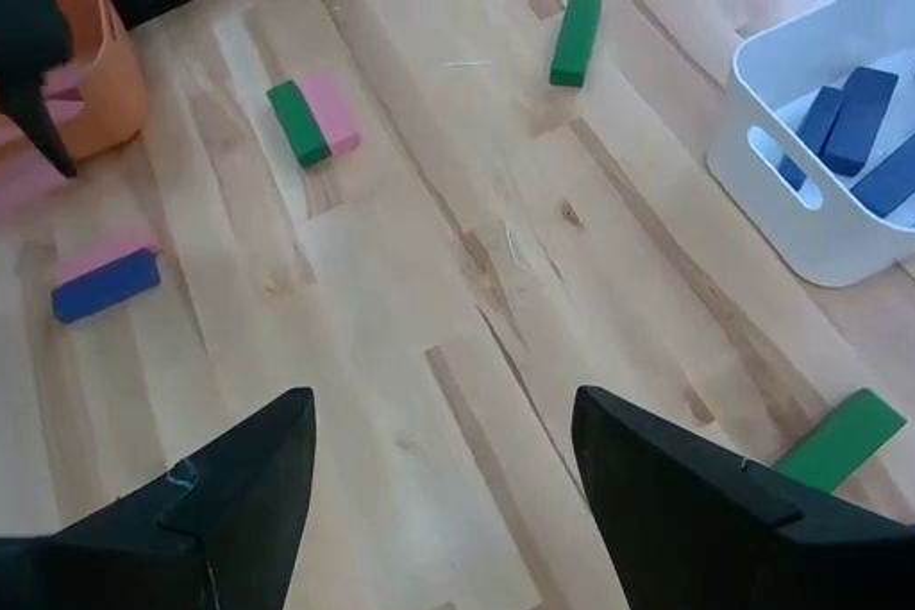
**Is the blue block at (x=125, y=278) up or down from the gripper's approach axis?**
down

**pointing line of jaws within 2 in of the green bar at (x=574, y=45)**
No

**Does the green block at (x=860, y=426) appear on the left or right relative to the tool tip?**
right

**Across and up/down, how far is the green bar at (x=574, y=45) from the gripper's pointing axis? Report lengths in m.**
0.114 to the right; 0.093 up

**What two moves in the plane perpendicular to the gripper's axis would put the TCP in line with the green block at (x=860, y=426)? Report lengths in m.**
0.225 to the right; 0.100 down

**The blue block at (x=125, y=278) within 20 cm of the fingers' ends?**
No

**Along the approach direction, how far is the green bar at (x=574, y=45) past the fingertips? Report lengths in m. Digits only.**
0.368

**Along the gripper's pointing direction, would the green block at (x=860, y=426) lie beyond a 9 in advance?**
No

